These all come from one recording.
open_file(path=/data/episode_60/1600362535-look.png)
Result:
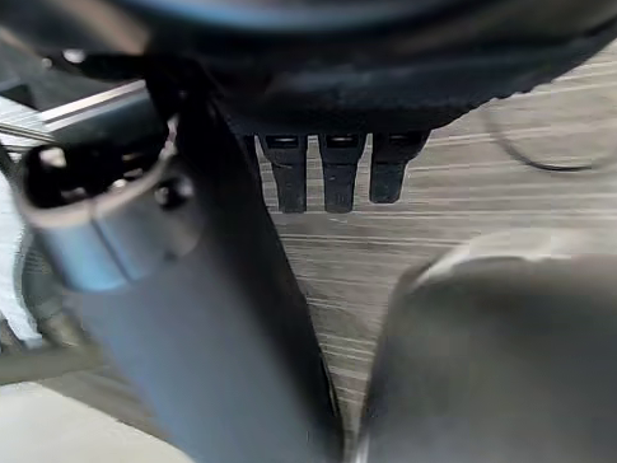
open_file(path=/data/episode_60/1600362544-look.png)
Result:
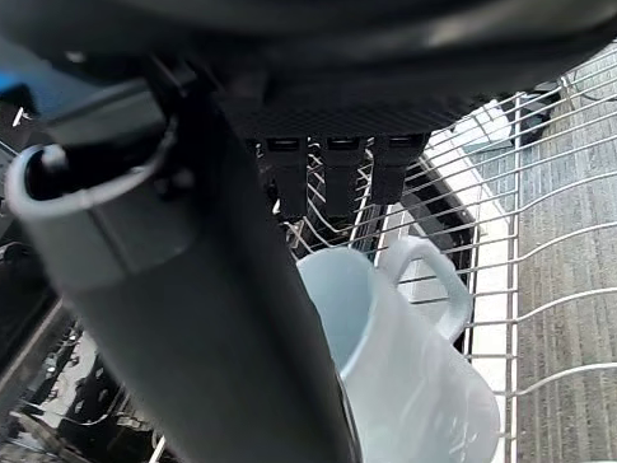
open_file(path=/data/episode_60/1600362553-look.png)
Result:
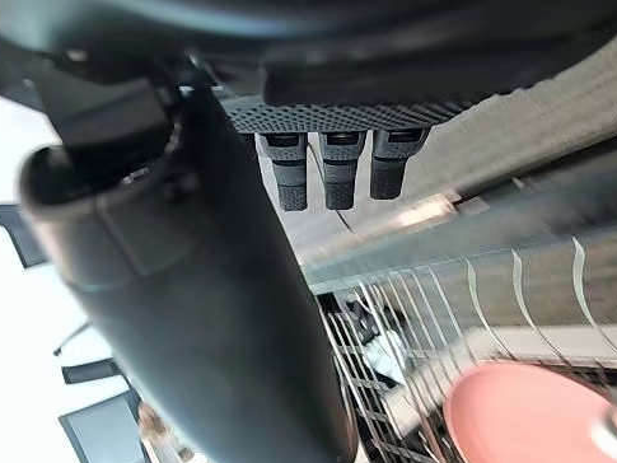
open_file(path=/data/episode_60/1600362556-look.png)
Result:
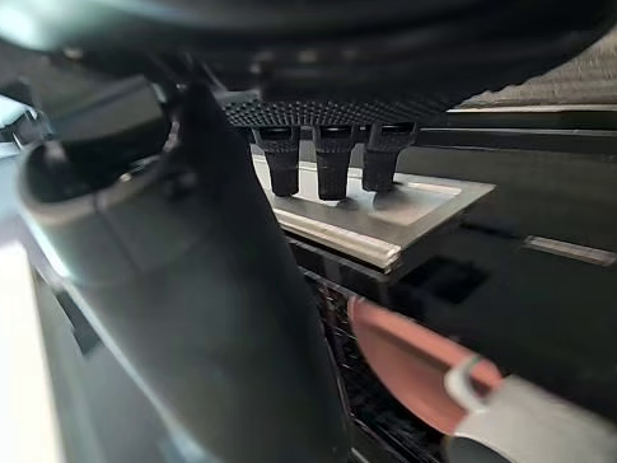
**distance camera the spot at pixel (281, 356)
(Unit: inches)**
2.4 inches.

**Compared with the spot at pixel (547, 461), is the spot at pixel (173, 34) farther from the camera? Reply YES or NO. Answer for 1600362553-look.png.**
NO.

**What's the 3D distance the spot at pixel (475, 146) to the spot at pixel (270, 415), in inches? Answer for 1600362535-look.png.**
25.5 inches.

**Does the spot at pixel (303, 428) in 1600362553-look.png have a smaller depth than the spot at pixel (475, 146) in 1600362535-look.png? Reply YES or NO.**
YES.

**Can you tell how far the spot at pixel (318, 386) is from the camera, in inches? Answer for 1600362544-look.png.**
2.8 inches.

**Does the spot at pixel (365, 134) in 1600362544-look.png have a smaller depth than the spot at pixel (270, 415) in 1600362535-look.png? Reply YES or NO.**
NO.

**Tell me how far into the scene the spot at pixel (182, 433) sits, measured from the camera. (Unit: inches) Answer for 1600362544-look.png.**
2.4 inches.

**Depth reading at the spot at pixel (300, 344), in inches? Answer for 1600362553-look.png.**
2.6 inches.

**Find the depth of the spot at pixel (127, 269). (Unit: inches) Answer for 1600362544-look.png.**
1.9 inches.

